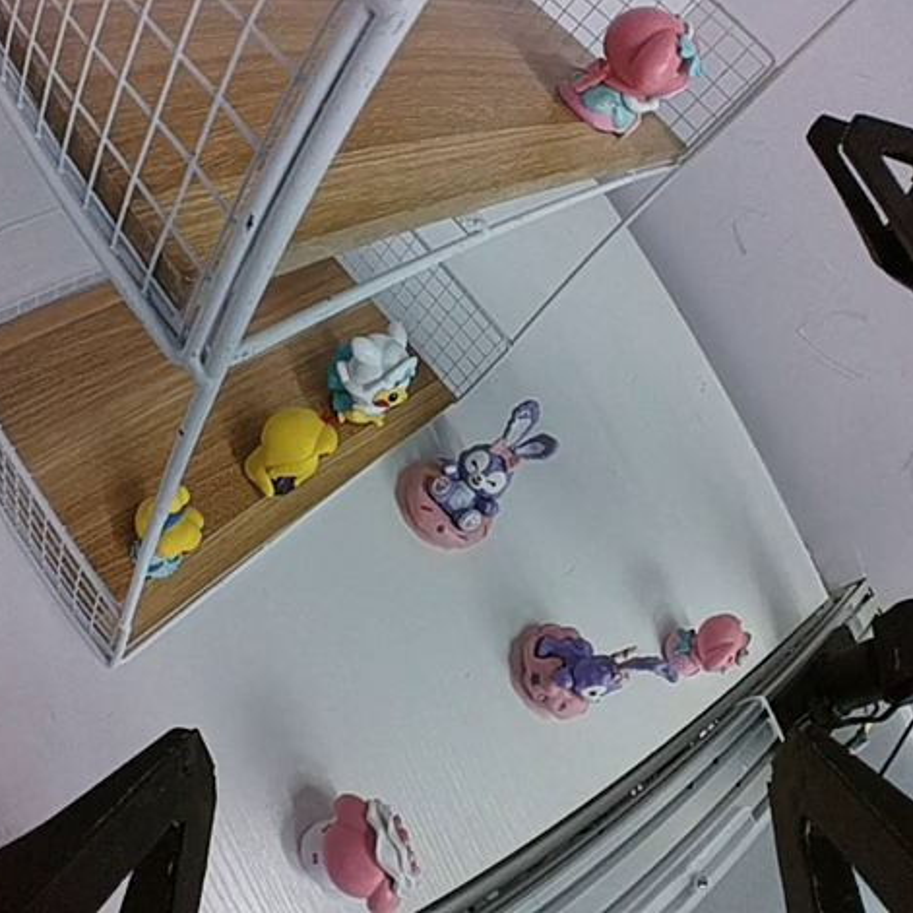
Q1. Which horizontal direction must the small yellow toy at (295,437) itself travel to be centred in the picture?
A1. Right

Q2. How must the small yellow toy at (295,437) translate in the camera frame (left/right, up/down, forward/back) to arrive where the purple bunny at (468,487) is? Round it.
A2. Right 8 cm; down 3 cm; forward 10 cm

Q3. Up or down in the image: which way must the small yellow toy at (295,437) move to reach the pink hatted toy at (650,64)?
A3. Up

